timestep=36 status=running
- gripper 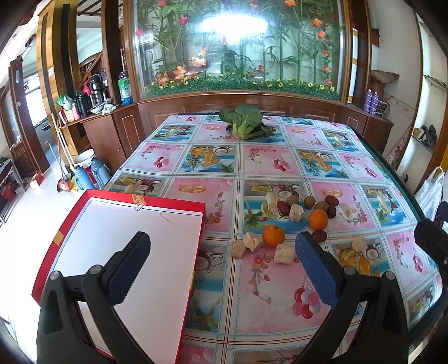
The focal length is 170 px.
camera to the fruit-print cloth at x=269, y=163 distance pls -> The fruit-print cloth at x=269, y=163 sits about 377mm away.
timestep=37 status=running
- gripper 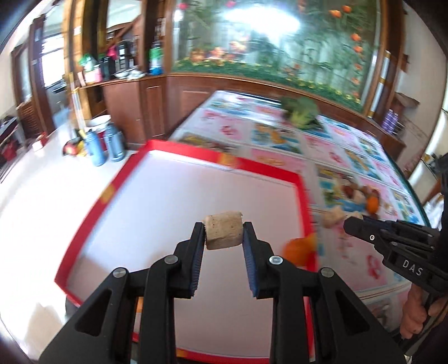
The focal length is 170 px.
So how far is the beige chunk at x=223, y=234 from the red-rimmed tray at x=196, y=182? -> Close to 143mm.
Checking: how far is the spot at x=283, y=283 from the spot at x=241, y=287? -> About 106mm.
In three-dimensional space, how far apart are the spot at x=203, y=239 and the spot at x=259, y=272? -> About 44mm, straight-line.
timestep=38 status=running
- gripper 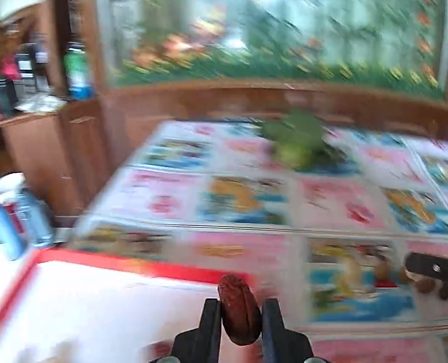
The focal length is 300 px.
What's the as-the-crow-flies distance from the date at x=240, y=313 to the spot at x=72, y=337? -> Somewhere around 213mm.
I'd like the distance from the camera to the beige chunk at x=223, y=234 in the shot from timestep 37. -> Its depth is about 107mm.
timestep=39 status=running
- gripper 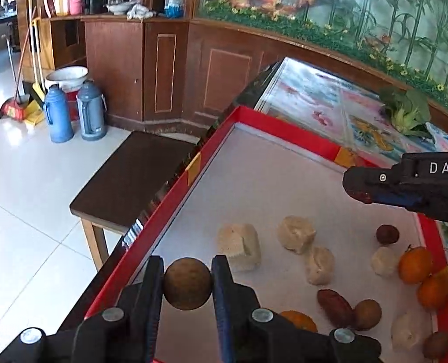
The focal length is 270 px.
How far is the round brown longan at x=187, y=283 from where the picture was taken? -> It's about 99mm away.
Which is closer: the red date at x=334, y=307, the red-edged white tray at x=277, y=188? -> Going with the red date.
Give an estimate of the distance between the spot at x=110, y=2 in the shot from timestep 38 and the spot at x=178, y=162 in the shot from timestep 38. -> It's about 1140mm.
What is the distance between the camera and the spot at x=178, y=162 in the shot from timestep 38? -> 538mm, roughly.
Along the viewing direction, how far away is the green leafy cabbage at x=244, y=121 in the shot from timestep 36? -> About 434mm from the camera.
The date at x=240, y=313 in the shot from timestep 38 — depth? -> Around 107mm.
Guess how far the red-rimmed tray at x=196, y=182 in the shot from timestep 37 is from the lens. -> I'd say 241mm.
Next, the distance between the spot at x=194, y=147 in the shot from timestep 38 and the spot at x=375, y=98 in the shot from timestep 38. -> They're about 1006mm apart.
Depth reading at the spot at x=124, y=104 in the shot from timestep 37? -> It's roughly 1159mm from the lens.
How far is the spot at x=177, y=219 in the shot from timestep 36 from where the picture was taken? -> Estimated at 261mm.
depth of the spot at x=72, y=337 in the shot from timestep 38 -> Approximately 227mm.
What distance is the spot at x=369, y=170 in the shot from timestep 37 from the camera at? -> I'd say 354mm.
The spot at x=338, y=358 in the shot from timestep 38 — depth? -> It's about 210mm away.
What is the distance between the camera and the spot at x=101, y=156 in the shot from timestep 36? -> I'd say 1348mm.
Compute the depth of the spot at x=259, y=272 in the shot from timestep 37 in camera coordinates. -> I'd estimate 71mm.
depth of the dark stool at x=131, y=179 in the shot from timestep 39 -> The camera is 582mm from the dark stool at x=131, y=179 in the shot from timestep 39.
